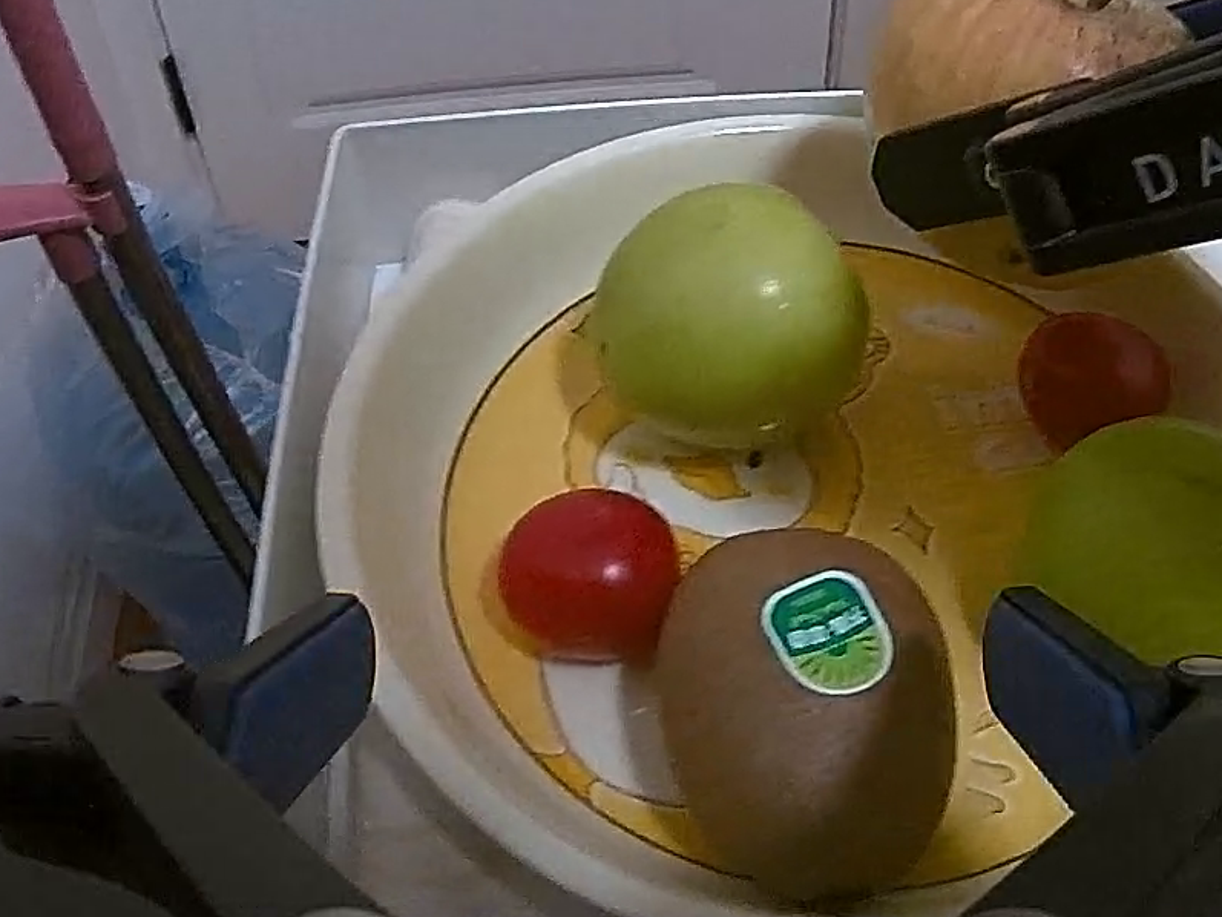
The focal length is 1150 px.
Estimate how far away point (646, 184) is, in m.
0.273
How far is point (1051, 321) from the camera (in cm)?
24.7
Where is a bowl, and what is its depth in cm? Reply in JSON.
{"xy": [391, 456], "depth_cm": 22.1}
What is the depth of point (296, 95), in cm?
125.2
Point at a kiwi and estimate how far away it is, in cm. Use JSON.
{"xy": [808, 736], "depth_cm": 16.5}
